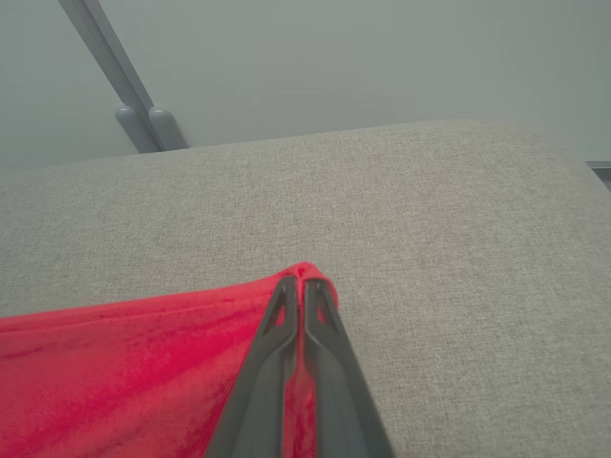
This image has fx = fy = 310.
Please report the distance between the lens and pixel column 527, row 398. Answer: 15 cm
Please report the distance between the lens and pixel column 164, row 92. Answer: 51 cm
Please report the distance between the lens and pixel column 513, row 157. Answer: 26 cm
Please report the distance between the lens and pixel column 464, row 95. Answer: 52 cm
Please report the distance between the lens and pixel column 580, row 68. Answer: 48 cm
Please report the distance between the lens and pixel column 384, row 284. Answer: 19 cm
